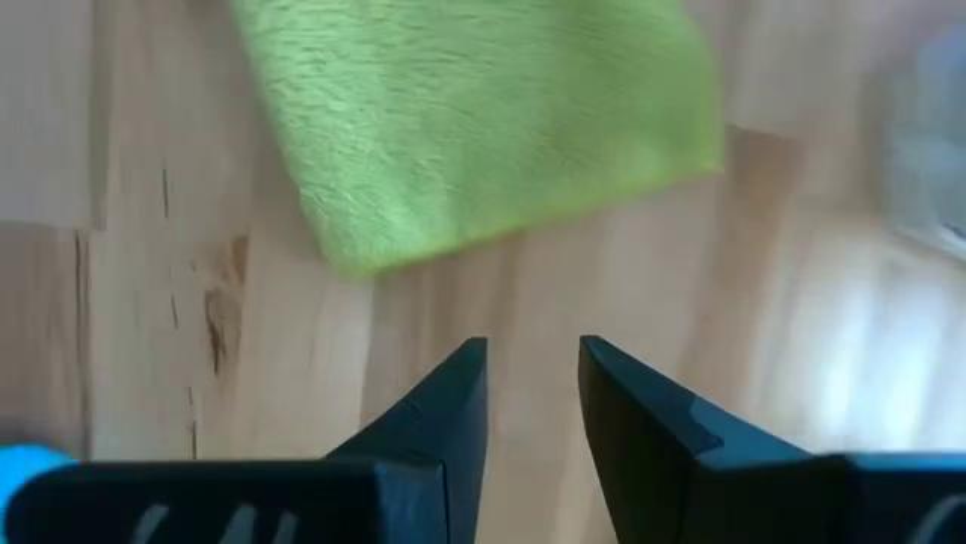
For the TCP to aim directly at the lime green towel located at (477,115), the required in-plane correction is 1.5 cm left and 4.7 cm up.
The along-axis distance from the fingertips to the lime green towel works out to 9.1 cm.
